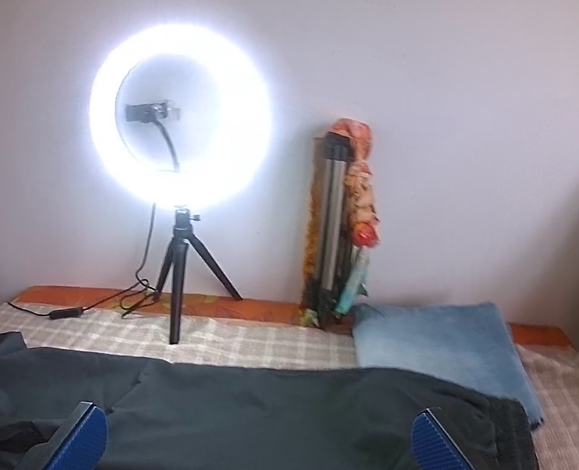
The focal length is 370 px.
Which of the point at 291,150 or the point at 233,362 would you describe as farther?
the point at 291,150

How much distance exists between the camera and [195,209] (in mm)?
623

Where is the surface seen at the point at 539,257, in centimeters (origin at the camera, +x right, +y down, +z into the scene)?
(47.0, 2.1, 58.8)

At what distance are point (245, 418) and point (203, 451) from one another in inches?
2.72

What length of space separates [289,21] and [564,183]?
1.762ft

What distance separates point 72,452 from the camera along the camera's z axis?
72mm

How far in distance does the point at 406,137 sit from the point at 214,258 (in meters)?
0.38

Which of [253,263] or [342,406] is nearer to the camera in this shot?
[342,406]

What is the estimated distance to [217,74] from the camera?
439mm

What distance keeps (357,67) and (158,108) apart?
1.016ft

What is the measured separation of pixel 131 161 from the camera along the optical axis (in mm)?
519

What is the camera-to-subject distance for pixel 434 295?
0.64 m

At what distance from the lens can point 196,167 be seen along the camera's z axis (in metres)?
0.53

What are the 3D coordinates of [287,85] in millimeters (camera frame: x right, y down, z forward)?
(0, -233, 547)

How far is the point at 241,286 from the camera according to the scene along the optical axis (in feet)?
2.18

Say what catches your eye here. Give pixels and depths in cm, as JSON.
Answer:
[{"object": "dark grey-black fabric pants", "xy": [253, 440], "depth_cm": 34.7}, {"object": "checked beige bedcover", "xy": [253, 343], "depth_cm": 53.6}]

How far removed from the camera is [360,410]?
38.2 cm

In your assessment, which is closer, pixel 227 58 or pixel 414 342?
pixel 227 58
